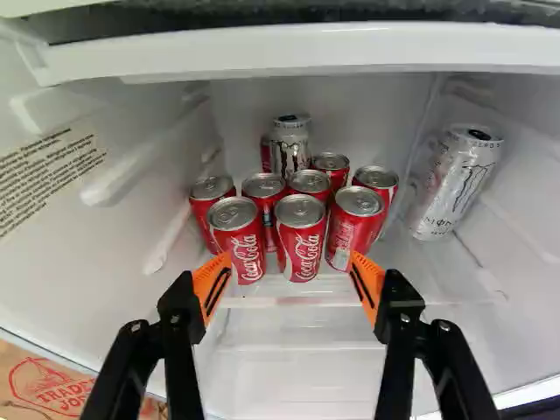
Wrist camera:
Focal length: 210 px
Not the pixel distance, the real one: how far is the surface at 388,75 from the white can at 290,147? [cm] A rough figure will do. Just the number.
20
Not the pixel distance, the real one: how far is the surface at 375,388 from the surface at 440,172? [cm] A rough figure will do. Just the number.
50
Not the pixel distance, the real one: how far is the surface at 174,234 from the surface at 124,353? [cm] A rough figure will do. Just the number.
15
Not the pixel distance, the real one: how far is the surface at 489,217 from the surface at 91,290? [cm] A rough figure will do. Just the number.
42
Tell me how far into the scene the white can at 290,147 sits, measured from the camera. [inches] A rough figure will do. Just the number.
12
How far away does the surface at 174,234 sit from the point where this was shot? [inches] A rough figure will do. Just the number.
9
